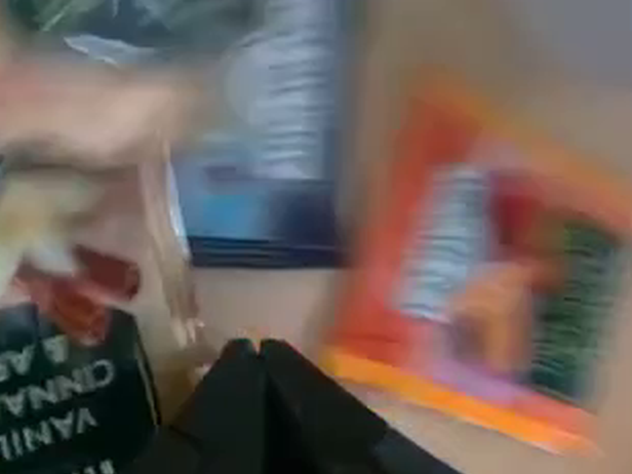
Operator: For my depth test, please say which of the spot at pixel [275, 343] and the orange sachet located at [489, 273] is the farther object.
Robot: orange sachet located at [489, 273]
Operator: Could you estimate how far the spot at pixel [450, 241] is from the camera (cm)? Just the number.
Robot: 14.2
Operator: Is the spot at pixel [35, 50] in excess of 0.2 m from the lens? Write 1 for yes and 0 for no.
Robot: 0
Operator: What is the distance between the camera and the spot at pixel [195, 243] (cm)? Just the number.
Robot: 10.9
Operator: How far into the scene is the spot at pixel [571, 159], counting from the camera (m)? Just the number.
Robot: 0.167
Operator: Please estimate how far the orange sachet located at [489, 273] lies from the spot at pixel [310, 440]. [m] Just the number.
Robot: 0.086
